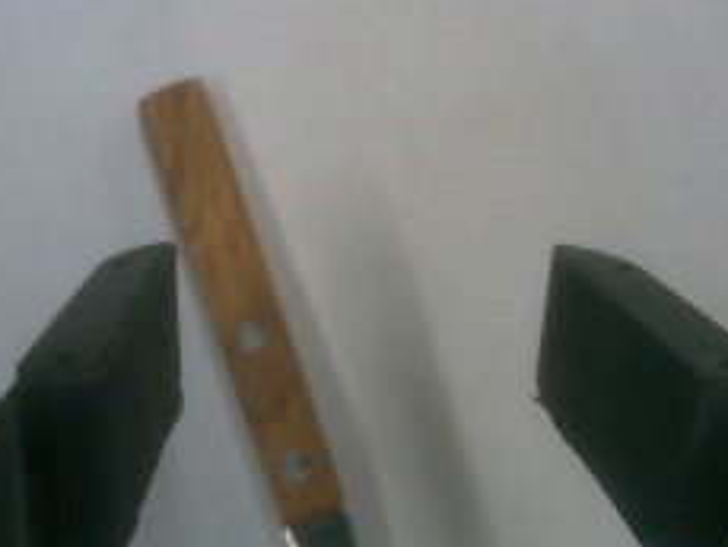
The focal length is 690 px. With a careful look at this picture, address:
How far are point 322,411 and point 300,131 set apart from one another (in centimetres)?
6.5

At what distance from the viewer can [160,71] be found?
0.163 m

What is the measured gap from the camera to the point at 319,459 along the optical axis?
0.135 meters

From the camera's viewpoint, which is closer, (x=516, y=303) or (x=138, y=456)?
(x=138, y=456)

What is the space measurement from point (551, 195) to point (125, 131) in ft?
0.332

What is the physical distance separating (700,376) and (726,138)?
11.2 cm

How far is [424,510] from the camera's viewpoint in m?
0.151

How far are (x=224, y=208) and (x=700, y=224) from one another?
4.19 inches

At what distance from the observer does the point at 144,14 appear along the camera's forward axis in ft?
0.542

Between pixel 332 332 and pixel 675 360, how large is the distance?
88 millimetres

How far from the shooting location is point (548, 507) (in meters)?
0.152

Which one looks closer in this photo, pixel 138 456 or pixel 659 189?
pixel 138 456

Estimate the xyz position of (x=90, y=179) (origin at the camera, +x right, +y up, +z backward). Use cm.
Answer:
(-6.5, 2.2, -15.8)

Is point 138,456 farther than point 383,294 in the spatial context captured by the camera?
No

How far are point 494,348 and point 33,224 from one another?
0.110m

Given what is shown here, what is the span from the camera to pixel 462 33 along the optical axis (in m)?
0.167

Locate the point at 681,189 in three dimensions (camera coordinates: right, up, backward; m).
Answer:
(0.072, 0.019, -0.163)

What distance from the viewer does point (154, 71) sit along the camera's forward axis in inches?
6.42

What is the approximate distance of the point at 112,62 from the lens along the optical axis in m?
0.163

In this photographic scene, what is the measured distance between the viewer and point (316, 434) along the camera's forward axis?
136 millimetres

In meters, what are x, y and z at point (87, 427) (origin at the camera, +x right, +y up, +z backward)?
(-0.028, -0.016, -0.068)
